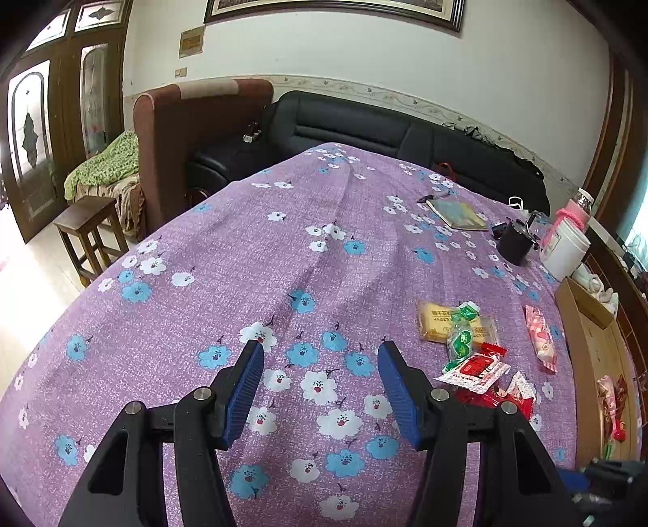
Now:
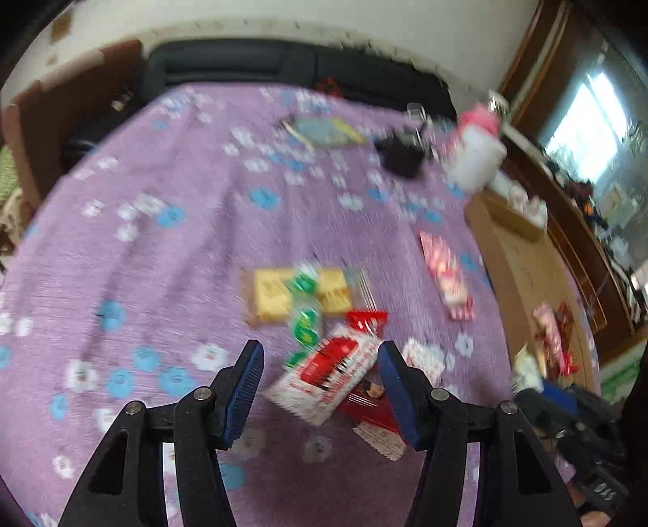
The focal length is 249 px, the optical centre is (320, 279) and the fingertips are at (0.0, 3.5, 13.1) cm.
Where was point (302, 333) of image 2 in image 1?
[460, 346]
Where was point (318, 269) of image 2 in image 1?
[475, 306]
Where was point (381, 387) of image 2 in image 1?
[504, 392]
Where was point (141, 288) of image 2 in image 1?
[332, 290]
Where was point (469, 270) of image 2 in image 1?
[555, 338]
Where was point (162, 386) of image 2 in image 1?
[344, 364]
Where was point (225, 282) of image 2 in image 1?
[401, 305]
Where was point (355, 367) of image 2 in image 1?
[494, 371]
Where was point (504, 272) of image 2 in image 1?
[582, 345]
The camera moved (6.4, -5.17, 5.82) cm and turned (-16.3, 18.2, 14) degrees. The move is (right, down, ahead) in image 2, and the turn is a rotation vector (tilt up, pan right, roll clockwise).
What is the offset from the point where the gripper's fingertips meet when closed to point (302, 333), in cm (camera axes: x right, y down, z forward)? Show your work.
Match in image 1: (460, 346)
Lens distortion: large, but it mostly cancels out here
With the camera's turn undone = (460, 346) rotated by (16.3, -18.2, -14) degrees = (370, 248)
Parallax in y = 248 - 333 = -85 px
Pixels from centre = 248 - 279 = -31 px
Depth = (focal length × move down - pixels from centre × move ahead) / parallax = (249 × (-5.17) - (-31) × 5.82) / (-85) = (-1287.33 - (-180.42)) / (-85) = -1106.91 / (-85) = 13.0 cm
Right of the camera = (x - centre x) × depth / focal length = (302 - 320) × 13.0 / 249 = -0.9 cm
Down from the camera = (y - centre y) × depth / focal length = (333 - 279) × 13.0 / 249 = 2.8 cm
Offset = (right, down, depth) - fingertips = (-0.9, 2.8, 13.0) - (0.0, 3.5, 13.1) = (-0.9, -0.7, -0.1) cm
If I closed now, would that point be between the fingertips? yes
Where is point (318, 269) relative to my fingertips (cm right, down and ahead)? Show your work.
Match in image 1: (475, 306)
Lens distortion: too large to triangulate
Depth by eye ≈ 17.9 cm
Right of the camera = (x - centre x) × depth / focal length = (318 - 320) × 17.9 / 249 = -0.1 cm
Down from the camera = (y - centre y) × depth / focal length = (269 - 279) × 17.9 / 249 = -0.7 cm
Offset = (right, down, depth) - fingertips = (-0.1, -0.7, 17.9) - (0.0, 3.5, 13.1) = (-0.1, -4.2, 4.8) cm
If I closed now, would that point be between the fingertips? no
